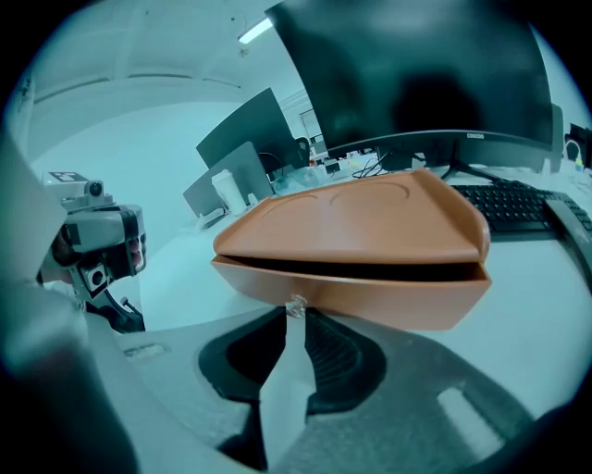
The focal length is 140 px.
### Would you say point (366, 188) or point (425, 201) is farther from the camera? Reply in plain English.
That's point (366, 188).

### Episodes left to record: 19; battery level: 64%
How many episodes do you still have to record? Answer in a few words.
19 episodes

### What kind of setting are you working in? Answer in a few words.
An office with white desks

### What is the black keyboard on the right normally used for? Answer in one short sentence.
It is used for typing text and commands into a computer.

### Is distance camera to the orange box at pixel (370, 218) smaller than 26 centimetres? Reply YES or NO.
YES

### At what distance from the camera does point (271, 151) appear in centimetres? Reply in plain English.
Approximately 62.9 centimetres.

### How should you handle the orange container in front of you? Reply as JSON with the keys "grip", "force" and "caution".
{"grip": "pinch the rim or edge of the lid between the jaws", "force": "gentle", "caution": "the lid is slightly open, so it may swing or shift when moved"}

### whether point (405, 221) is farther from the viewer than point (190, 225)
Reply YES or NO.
NO

